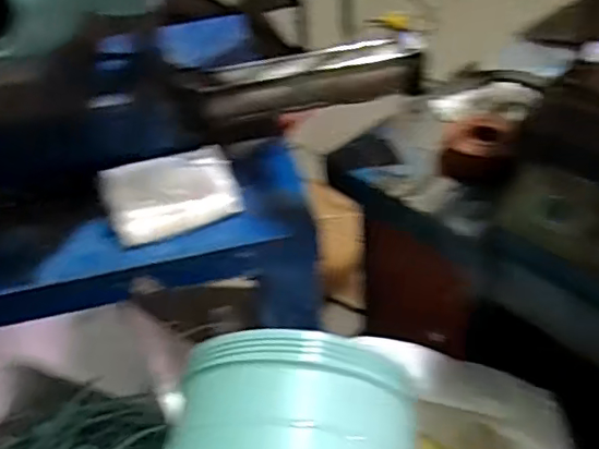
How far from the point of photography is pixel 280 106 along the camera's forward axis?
2.451 feet

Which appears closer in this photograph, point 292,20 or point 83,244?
point 83,244

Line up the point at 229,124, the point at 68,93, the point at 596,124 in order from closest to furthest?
1. the point at 596,124
2. the point at 68,93
3. the point at 229,124

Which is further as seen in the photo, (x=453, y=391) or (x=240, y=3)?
(x=240, y=3)

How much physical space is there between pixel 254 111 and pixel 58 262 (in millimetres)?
282

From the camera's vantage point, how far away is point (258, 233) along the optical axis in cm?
65.4

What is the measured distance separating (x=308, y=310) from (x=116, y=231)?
0.225 metres

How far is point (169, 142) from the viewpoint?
649mm

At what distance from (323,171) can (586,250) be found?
0.368 meters

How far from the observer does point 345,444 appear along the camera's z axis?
0.355 meters

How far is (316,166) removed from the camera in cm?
86.6

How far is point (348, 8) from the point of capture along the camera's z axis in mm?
2050

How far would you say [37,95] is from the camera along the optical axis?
2.094 ft

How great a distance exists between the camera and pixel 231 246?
644 mm

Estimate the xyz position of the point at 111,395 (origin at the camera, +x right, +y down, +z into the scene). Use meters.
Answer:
(-0.277, 0.252, 0.916)

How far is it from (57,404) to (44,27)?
0.593 m

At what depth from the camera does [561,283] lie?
64.2cm

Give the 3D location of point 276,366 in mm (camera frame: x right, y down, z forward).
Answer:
(-14, 86, 374)

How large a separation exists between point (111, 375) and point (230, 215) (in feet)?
1.393

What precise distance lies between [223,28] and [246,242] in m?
0.485

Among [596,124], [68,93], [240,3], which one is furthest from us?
[240,3]

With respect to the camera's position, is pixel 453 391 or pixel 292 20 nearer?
pixel 453 391

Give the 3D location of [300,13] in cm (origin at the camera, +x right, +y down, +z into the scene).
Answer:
(0.4, -78.6, 231.5)
